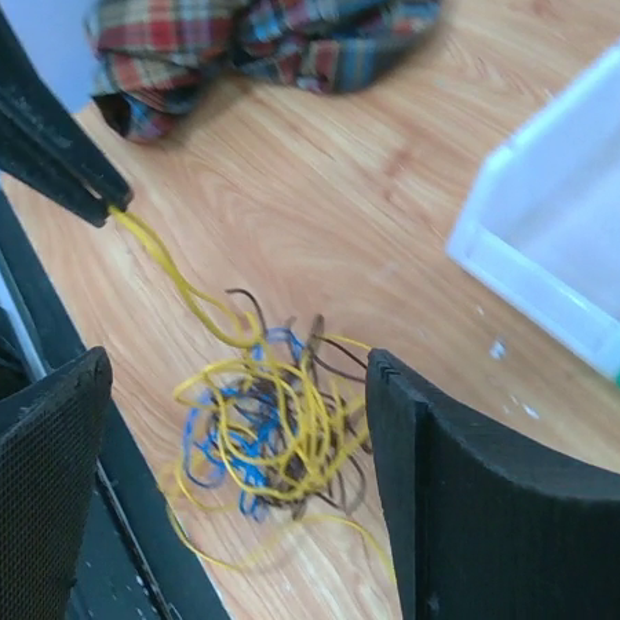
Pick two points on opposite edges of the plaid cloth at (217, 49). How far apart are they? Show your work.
Physical size ≈ 26.5 cm
Opposite edges: (94, 49), (405, 49)
Apparent size = 405 - 94 = 311 px
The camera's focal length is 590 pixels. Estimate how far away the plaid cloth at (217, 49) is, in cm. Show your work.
Distance from the camera = focal length * physical size / apparent size = 590 * 26.5 / 311 = 50.3 cm
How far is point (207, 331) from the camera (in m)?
0.445
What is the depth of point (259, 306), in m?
0.439
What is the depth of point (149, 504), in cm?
40.5
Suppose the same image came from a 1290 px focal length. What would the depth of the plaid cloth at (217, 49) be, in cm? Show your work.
Distance from the camera = focal length * physical size / apparent size = 1290 * 26.5 / 311 = 109.9 cm
